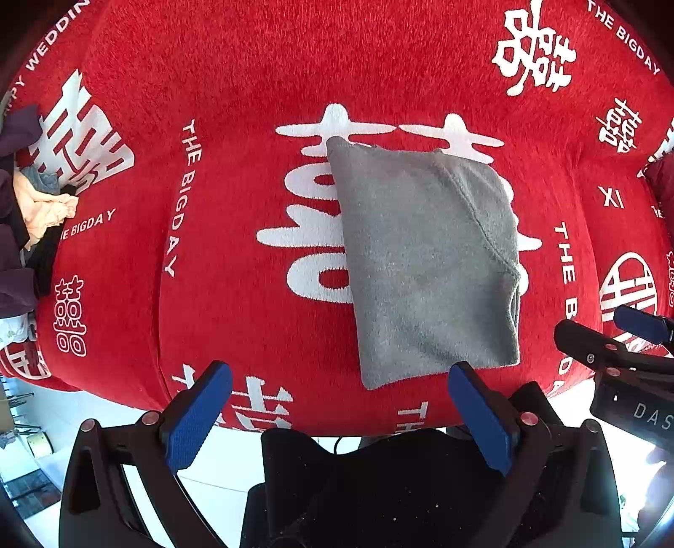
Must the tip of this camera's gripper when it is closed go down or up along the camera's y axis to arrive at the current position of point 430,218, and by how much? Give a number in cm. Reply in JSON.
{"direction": "up", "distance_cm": 10.5}

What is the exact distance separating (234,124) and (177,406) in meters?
0.43

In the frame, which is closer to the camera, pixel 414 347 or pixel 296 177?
pixel 414 347

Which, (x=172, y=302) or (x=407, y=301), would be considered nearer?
(x=407, y=301)

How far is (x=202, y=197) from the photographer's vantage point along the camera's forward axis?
1.183 ft

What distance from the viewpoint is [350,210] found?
0.869 feet

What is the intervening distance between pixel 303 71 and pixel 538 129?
1.419 feet

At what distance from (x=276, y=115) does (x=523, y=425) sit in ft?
1.49

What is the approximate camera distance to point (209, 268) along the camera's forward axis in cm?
33.7

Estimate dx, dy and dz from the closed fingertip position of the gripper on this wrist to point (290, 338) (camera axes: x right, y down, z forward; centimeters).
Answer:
(-5.9, 3.0, 18.2)

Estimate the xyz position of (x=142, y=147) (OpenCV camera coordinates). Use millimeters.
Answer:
(-404, -284, 363)

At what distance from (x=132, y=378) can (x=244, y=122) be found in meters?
0.50

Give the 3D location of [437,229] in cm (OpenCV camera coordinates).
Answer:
(10.2, -5.8, 25.3)

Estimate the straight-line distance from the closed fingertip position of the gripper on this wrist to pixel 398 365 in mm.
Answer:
148

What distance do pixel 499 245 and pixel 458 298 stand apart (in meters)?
0.08

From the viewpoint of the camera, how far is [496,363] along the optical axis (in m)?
0.25

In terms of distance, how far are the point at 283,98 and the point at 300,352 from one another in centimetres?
37.0

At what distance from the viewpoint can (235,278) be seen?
1.073 ft

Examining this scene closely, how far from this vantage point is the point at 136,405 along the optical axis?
362 millimetres

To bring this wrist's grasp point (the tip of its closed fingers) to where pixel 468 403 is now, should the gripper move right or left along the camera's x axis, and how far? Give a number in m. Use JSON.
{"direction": "right", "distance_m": 0.054}

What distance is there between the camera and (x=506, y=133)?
336mm

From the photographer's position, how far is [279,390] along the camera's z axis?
316 millimetres

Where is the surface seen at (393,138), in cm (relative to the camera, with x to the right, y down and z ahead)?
(8.0, -22.0, 34.0)

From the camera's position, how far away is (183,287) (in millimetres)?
343
